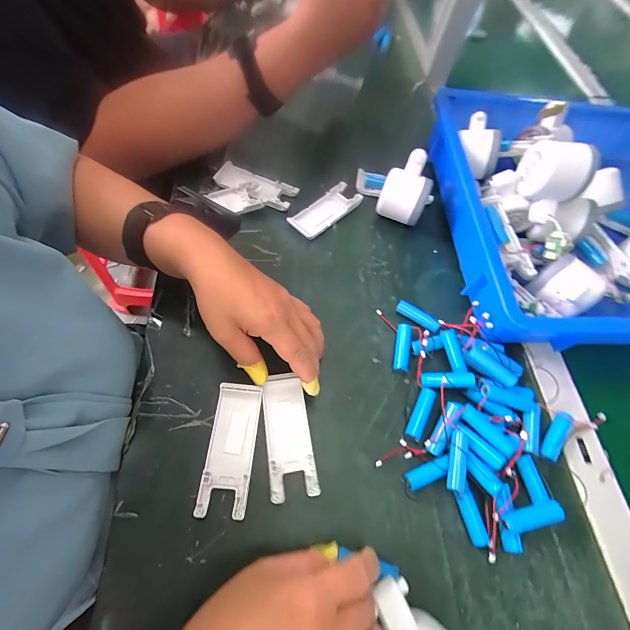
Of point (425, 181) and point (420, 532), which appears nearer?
point (420, 532)

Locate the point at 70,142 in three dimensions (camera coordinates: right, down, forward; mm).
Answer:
(-221, -156, 290)

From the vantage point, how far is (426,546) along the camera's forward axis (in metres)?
0.269

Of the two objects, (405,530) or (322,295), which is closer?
(405,530)

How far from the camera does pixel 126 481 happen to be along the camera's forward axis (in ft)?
0.862

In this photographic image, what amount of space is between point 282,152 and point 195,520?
55.0 centimetres

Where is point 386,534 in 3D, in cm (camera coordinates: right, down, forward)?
(6.0, 18.5, 27.0)

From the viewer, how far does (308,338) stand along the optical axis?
0.290m

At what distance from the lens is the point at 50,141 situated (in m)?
0.274

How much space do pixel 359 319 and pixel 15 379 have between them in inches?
11.31

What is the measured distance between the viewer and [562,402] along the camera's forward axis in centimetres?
32.4

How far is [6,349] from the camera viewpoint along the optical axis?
0.629 ft

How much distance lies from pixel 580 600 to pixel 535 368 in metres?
0.190

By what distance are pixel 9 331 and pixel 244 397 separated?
0.175 meters

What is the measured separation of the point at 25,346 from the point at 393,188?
0.387m

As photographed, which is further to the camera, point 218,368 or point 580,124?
point 580,124

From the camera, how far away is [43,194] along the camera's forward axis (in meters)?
0.254

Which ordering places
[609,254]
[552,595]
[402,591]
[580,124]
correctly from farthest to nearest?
[580,124] → [609,254] → [552,595] → [402,591]

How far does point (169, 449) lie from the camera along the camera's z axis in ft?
0.916

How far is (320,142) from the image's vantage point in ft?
1.817

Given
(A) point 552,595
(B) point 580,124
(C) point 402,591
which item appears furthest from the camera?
(B) point 580,124

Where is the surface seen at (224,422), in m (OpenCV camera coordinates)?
(-0.082, 0.099, 0.294)

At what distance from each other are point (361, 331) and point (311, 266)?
10.0 cm
